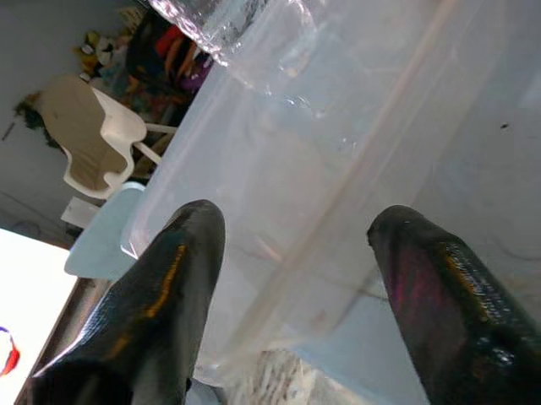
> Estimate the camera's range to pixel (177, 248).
7.0 cm
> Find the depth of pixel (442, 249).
7.0 cm
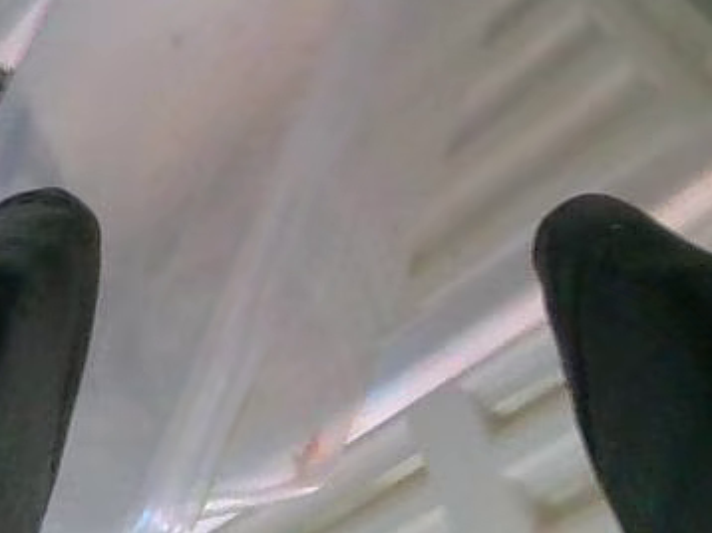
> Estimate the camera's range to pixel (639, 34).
26.7 cm
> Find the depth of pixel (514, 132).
28.2 cm
